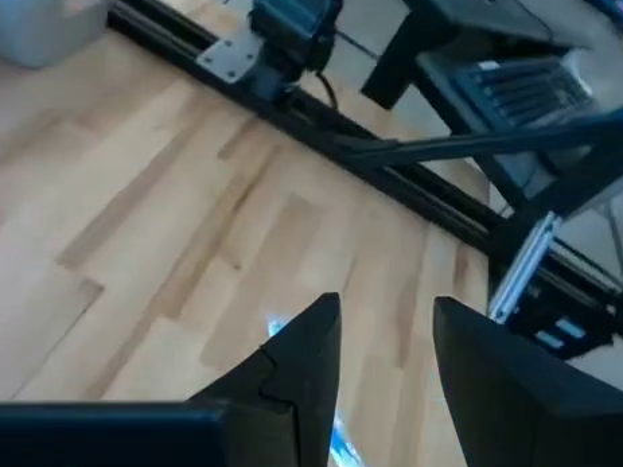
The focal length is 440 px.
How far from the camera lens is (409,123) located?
0.683 meters

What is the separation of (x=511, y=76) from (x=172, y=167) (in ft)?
1.937

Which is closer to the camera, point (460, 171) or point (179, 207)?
point (179, 207)

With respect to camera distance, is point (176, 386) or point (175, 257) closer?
point (176, 386)

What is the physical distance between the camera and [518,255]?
513 millimetres

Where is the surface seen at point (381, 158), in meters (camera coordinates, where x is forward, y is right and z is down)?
(0.525, 0.086, -0.091)

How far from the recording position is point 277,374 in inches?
2.63

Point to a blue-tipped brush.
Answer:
[273, 329]

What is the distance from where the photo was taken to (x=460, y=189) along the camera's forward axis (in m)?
0.602

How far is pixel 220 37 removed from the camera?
0.596 meters

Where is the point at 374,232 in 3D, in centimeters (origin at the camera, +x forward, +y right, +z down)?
(50.8, 7.5, -0.2)

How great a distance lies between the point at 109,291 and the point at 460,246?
41.2 centimetres

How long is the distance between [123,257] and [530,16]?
87.2 centimetres

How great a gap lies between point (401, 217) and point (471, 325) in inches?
18.47

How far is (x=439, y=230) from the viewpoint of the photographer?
561 millimetres

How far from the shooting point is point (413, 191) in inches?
22.04

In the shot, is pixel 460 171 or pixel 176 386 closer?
pixel 176 386

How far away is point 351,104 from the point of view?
2.088 feet
